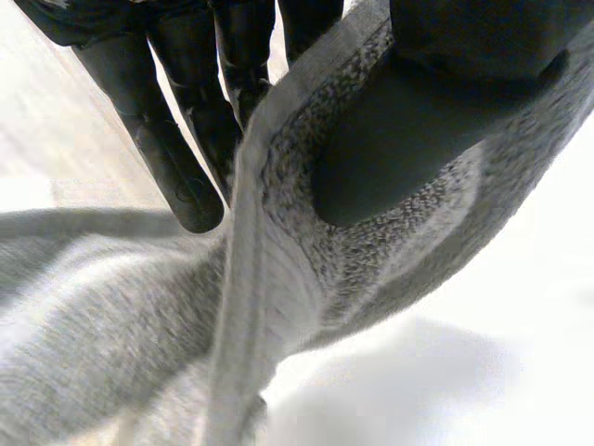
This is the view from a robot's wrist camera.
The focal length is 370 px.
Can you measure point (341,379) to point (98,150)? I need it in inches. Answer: 19.3
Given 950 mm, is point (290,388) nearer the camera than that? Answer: Yes.
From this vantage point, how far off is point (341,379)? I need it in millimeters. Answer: 386
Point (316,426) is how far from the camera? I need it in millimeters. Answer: 350
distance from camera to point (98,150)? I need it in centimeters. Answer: 56.8
